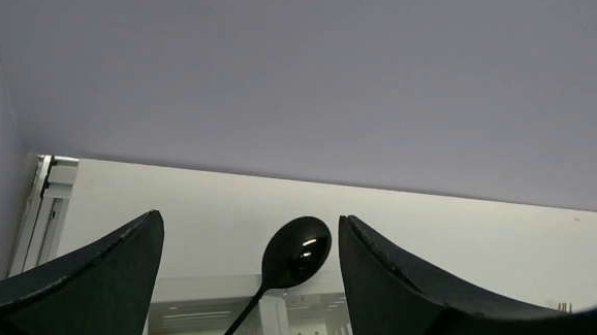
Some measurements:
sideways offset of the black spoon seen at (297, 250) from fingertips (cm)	right: 3
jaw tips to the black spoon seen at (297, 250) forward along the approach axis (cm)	5
